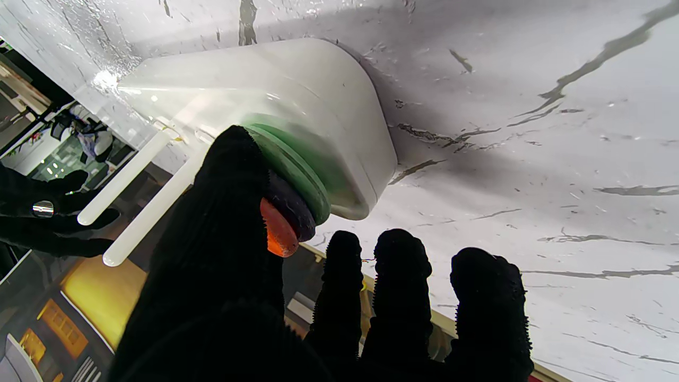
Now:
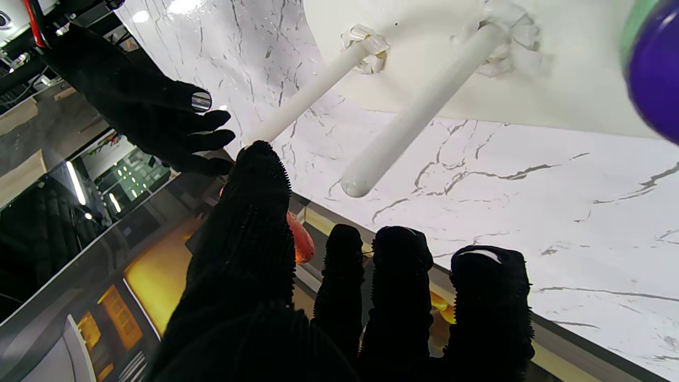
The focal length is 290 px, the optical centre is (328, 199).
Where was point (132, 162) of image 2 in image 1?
[62, 158]
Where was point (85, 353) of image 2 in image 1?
[32, 368]
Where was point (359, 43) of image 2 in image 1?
[161, 132]
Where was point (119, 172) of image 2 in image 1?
[48, 170]
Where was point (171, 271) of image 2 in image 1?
[109, 279]
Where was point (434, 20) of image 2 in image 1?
[189, 131]
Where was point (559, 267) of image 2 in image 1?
[367, 254]
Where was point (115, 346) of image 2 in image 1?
[62, 356]
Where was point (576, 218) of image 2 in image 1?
[352, 227]
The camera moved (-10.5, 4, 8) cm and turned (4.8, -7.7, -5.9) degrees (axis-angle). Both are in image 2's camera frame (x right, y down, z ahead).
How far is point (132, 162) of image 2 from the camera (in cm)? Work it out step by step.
Same point in image 1: (62, 158)
Lens distortion: small
With the camera's turn undone = (62, 158) rotated by (-4.8, 7.7, 5.9) degrees = (132, 163)
Disparity in y = 163 − 162 = 1 px, too small to triangulate
Depth ≈ 474.6 cm
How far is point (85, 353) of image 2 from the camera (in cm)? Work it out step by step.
Same point in image 1: (32, 368)
Lens distortion: too large to triangulate
Depth ≈ 84.1 cm
